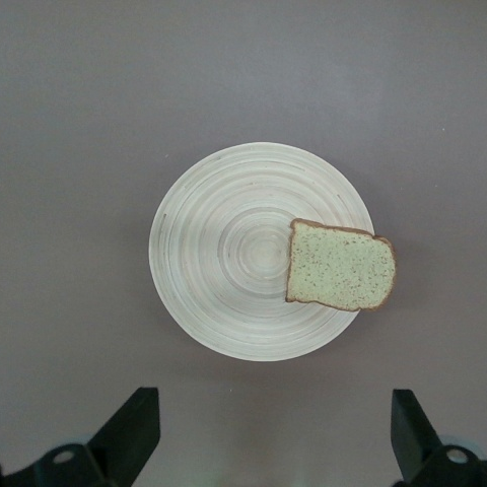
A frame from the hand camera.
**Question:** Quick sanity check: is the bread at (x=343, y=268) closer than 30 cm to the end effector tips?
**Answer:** no

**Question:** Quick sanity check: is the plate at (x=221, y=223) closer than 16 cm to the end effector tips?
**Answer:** no

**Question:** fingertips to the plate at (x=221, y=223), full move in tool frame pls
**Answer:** left by 9.9 cm, up by 6.2 cm and forward by 37.3 cm

